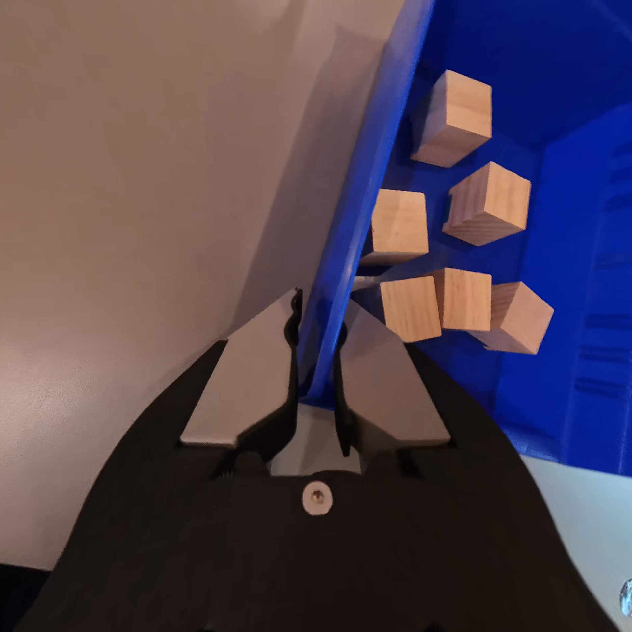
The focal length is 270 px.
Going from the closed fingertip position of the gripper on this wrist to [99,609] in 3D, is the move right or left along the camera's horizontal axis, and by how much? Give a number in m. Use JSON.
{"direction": "left", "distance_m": 0.030}

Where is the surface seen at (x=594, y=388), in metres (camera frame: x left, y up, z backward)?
(-0.187, -0.048, -0.177)

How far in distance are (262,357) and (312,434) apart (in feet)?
0.390

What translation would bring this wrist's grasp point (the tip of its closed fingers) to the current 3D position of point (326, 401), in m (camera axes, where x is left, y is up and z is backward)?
(-0.005, -0.056, 0.024)

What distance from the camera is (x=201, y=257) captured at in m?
0.168

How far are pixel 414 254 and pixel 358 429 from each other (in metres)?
0.130

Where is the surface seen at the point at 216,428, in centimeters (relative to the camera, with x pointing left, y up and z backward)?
(2.5, -2.8, -6.6)

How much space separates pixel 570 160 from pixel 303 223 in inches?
9.87

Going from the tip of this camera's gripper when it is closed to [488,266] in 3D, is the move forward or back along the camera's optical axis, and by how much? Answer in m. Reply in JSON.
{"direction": "forward", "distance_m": 0.080}

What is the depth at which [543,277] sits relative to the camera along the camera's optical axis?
8.91 inches

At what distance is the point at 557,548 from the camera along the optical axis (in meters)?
0.047

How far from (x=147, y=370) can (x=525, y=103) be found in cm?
35.9

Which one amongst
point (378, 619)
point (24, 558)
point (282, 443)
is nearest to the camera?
point (378, 619)

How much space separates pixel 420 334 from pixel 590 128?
25.3 cm

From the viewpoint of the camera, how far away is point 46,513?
140 millimetres

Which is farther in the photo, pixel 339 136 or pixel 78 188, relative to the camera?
pixel 339 136

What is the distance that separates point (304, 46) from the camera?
7.58 inches

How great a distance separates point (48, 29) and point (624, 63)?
1.226 feet

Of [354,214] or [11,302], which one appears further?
[11,302]

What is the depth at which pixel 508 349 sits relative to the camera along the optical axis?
205mm

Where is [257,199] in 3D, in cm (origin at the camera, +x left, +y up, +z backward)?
(3.9, 7.8, -17.9)

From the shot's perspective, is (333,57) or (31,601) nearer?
(31,601)

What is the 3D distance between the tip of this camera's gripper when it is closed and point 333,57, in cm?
18.6

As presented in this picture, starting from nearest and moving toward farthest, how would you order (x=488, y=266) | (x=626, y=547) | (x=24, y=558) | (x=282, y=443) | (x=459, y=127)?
(x=282, y=443) < (x=24, y=558) < (x=459, y=127) < (x=488, y=266) < (x=626, y=547)

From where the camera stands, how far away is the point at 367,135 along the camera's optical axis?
0.139 metres

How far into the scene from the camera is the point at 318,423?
18.5 centimetres

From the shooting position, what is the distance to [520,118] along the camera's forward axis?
0.238m
